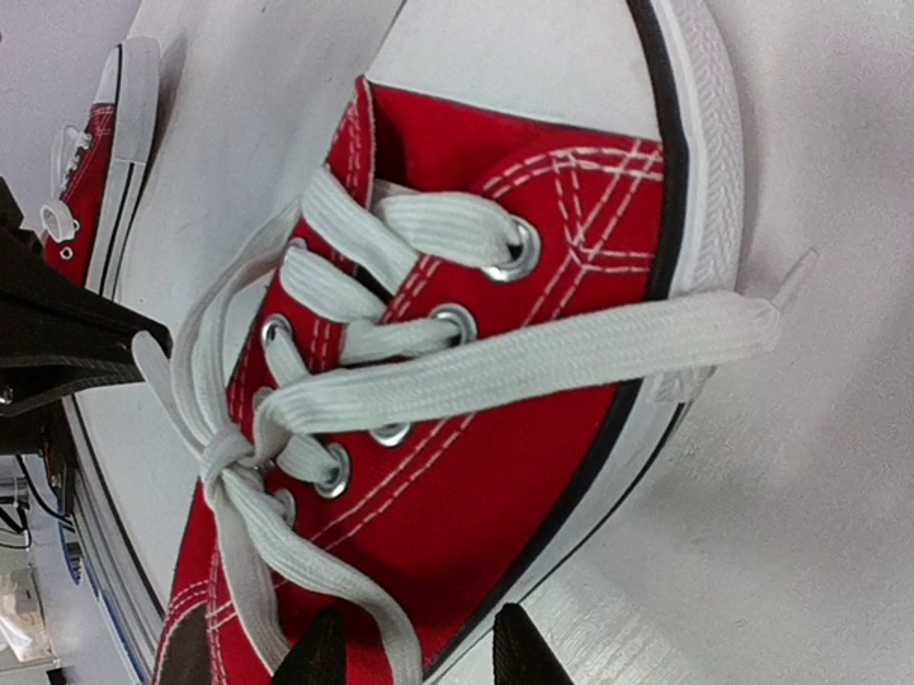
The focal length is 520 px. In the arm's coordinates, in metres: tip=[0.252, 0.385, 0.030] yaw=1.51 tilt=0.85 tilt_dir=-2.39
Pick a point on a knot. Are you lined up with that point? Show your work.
Knot: pixel (228, 448)
Going straight down, the gripper lands at: (432, 623)
Offset right in the picture ≈ -0.029 m
Offset up in the picture ≈ 0.035 m
Picture right, in the arm's axes = (cos(yaw), sin(yaw)) = (cos(1.51), sin(1.51)) = (0.061, 0.998)
Picture up, in the arm's axes = (-sin(yaw), cos(yaw)) = (-0.998, 0.061)
Move = offset right · picture right + offset up · picture up = -0.029 · (0.061, 0.998) + 0.035 · (-0.998, 0.061) = (-0.037, -0.027) m
New position = tip + move = (0.252, 0.385) + (-0.037, -0.027) = (0.215, 0.358) m
Distance to move = √((-0.037)² + (-0.027)²) = 0.046 m
Lined up (within 0.02 m)? 0.046 ≥ 0.02, so no
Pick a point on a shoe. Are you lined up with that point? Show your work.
Shoe: pixel (101, 159)
Going straight down, the gripper lands at: (432, 623)
Offset right in the picture ≈ -0.251 m
Offset up in the picture ≈ 0.192 m
Picture right, in the arm's axes = (cos(yaw), sin(yaw)) = (cos(1.51), sin(1.51)) = (0.061, 0.998)
Picture up, in the arm's axes = (-sin(yaw), cos(yaw)) = (-0.998, 0.061)
Move = offset right · picture right + offset up · picture up = -0.251 · (0.061, 0.998) + 0.192 · (-0.998, 0.061) = (-0.207, -0.239) m
New position = tip + move = (0.252, 0.385) + (-0.207, -0.239) = (0.045, 0.146) m
Distance to move = √((-0.207)² + (-0.239)²) = 0.316 m
Lined up (within 0.02 m)? 0.316 ≥ 0.02, so no
